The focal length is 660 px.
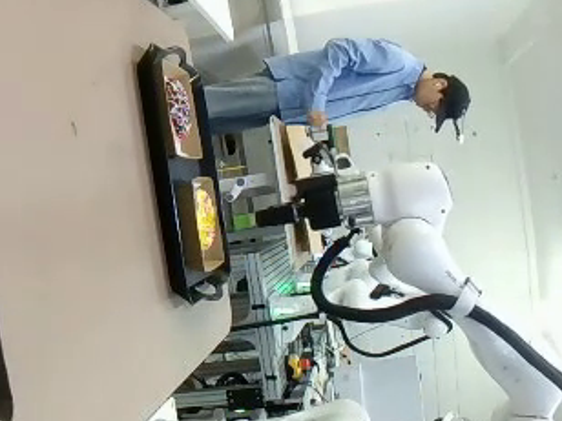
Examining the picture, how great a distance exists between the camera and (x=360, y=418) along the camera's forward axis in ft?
3.595

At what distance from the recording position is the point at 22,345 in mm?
519

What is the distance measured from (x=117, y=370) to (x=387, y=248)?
0.498 m

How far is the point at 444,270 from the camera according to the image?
1009mm

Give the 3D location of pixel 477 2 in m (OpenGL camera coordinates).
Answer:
(1.375, 1.472, -4.354)

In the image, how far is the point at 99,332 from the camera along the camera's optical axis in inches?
26.40

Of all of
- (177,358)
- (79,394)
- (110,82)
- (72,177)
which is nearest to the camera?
(79,394)

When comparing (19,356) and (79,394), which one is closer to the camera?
(19,356)

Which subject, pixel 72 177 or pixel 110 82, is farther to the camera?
pixel 110 82

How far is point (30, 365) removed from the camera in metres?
0.526

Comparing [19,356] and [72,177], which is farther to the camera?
[72,177]

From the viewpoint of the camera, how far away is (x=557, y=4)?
151.31 inches

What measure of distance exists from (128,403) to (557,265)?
431.2 centimetres

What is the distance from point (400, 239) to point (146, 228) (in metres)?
0.396

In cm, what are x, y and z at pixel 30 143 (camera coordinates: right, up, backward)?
(-23.4, 6.8, -58.9)

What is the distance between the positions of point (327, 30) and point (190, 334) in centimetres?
386.3

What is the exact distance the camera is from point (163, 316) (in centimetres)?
87.9

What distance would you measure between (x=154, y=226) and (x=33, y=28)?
0.348 metres

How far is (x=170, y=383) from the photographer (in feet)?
2.813

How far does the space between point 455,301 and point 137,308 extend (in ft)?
1.641

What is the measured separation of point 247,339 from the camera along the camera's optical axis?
267.4 centimetres

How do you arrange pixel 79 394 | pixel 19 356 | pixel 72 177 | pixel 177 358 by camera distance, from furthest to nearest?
pixel 177 358
pixel 72 177
pixel 79 394
pixel 19 356

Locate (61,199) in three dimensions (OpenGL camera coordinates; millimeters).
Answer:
(-219, 14, -637)
